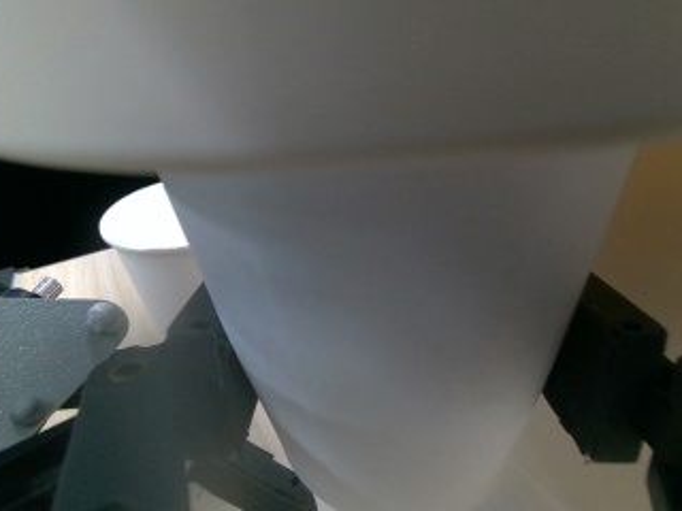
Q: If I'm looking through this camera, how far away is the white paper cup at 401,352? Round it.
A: around 7 cm
